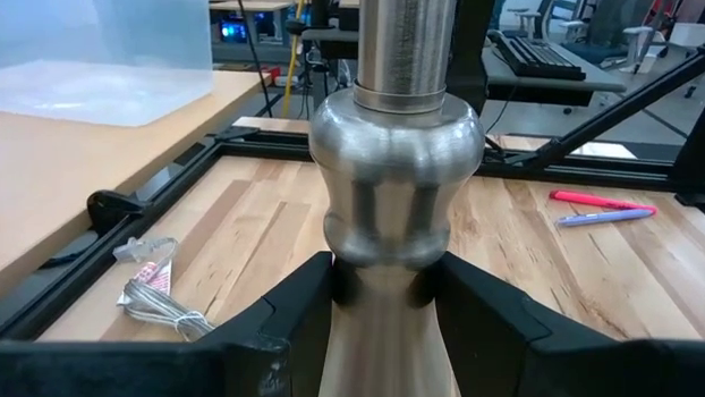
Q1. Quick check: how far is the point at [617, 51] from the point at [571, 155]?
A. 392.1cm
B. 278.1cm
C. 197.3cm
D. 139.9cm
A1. A

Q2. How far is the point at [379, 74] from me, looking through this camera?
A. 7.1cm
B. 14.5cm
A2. A

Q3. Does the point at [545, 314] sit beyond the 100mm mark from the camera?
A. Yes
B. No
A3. B

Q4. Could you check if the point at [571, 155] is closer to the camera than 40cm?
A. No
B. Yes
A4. A

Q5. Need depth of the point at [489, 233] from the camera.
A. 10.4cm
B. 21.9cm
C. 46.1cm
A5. C

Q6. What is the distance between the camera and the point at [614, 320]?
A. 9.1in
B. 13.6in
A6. B

